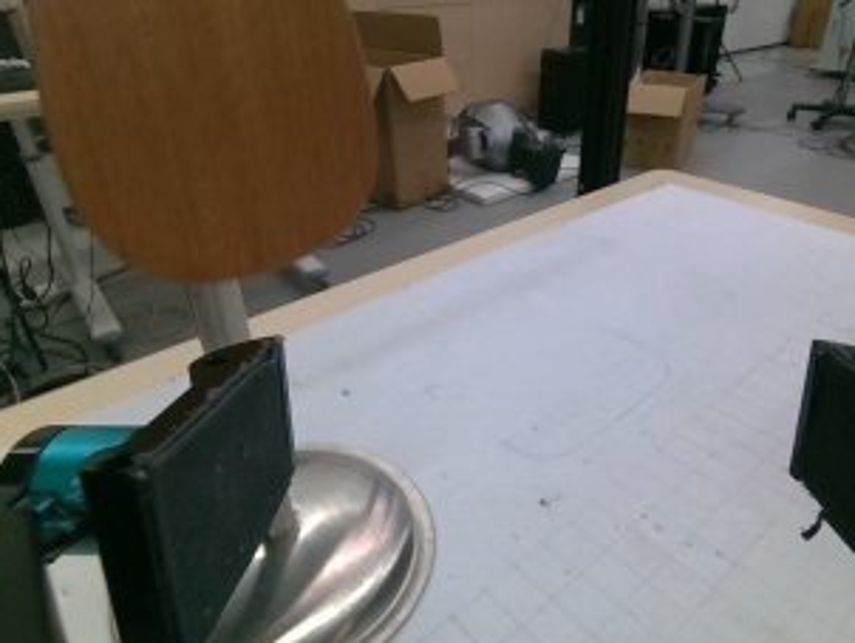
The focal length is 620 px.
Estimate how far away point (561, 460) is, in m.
0.35
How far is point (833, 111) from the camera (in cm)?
350.7
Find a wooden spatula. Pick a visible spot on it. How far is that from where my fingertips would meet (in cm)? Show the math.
Where the fingertips would meet: at (534, 380), depth ≈ 11.4 cm
Wooden spatula: at (208, 109), depth ≈ 14.4 cm
Ahead = object depth − fingertip depth = 14.4 − 11.4 = 3.0 cm
Right of the fingertips ≈ -7.4 cm
Down from the fingertips ≈ -6.2 cm
Straight-line distance = √(ahead² + right² + down²) = √(3.0² + (-7.4)² + (-6.2)²) = 10.1 cm
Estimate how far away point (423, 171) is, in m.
2.41
